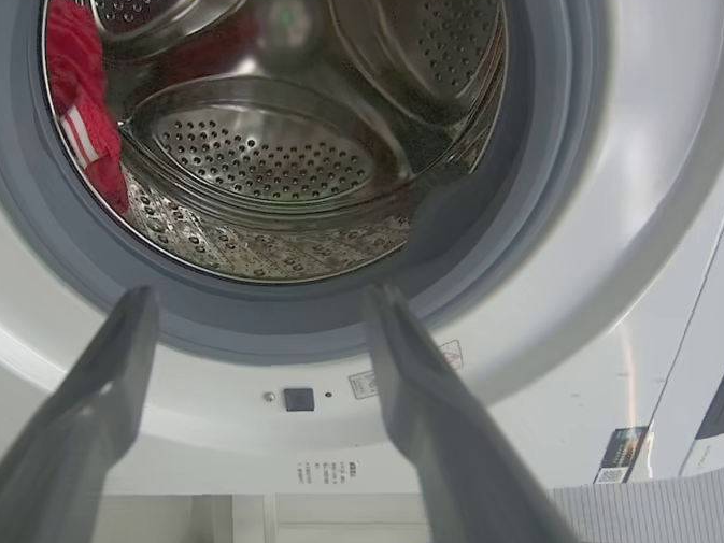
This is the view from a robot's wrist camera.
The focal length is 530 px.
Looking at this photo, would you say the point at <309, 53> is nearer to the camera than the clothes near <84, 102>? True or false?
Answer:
false
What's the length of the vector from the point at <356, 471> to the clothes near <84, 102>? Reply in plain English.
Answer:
Close to 0.346 meters.
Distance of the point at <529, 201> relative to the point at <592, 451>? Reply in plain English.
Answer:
Looks like 0.207 meters.
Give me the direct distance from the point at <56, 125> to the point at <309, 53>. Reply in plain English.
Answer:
About 0.368 meters.
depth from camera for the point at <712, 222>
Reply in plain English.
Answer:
About 0.319 meters from the camera.
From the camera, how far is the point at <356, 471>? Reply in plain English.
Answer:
Roughly 0.413 meters from the viewpoint.
